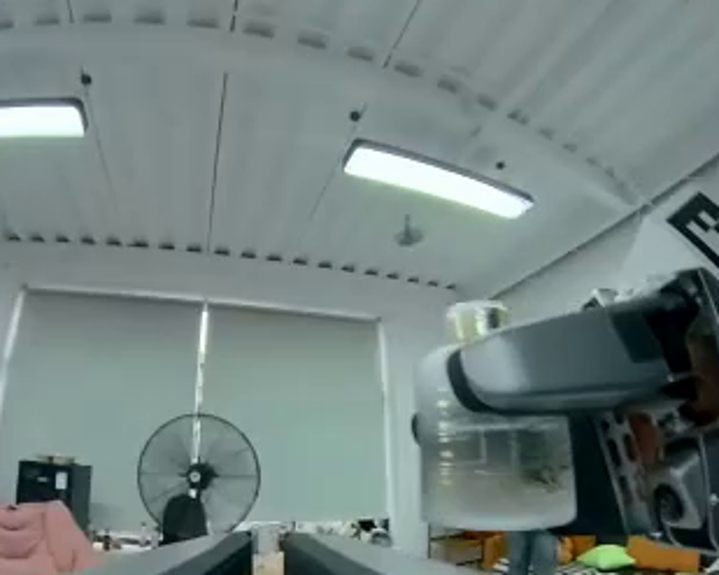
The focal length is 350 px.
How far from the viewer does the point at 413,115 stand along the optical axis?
1.994 m

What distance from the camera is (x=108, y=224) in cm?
243.5

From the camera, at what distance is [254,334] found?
315.3cm

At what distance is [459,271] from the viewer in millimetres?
3701

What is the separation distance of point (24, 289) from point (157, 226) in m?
1.527

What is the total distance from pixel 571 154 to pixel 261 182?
82.02 inches

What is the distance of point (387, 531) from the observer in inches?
108.41

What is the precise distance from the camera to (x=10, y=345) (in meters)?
2.099

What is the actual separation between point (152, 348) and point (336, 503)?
7.171 ft

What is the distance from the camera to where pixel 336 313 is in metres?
3.468

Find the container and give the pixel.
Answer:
[501,450]

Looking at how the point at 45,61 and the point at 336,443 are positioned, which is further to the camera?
the point at 336,443

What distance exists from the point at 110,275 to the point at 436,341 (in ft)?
10.678

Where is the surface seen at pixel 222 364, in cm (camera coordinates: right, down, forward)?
(-120.5, 66.5, 289.3)

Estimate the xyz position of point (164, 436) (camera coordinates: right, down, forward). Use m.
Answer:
(-1.210, 0.922, 1.835)

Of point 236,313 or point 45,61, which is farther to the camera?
point 236,313

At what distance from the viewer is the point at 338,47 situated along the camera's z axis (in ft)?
5.274

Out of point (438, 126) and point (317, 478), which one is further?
point (317, 478)
